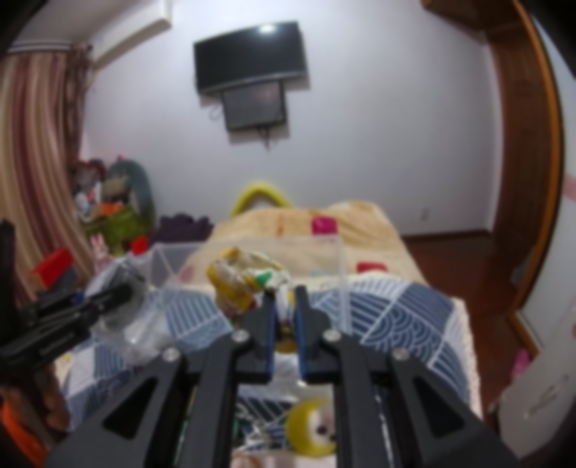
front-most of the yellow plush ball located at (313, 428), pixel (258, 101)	the yellow plush ball located at (313, 428)
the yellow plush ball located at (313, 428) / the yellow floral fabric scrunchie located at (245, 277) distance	0.11 metres
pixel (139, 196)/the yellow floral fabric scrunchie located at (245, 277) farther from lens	pixel (139, 196)
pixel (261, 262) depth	0.13 metres
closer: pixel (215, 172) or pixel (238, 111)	pixel (238, 111)
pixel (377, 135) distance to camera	1.29 metres
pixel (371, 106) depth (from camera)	1.20 metres
